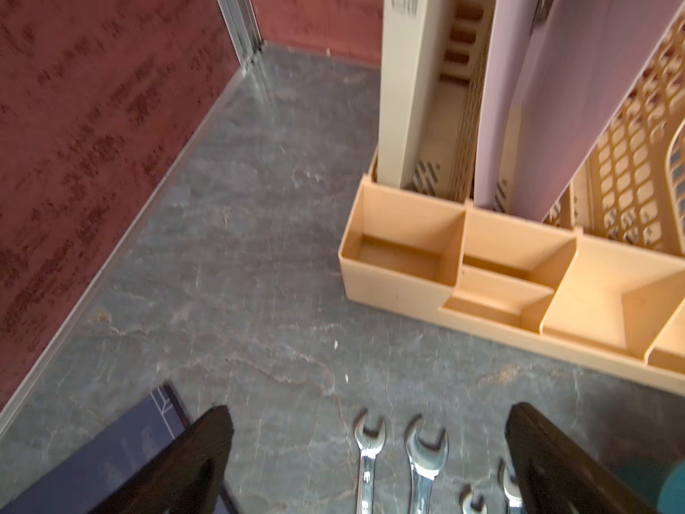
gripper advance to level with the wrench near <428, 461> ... 7.4 centimetres
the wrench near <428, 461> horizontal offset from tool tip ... Right 4.7 centimetres
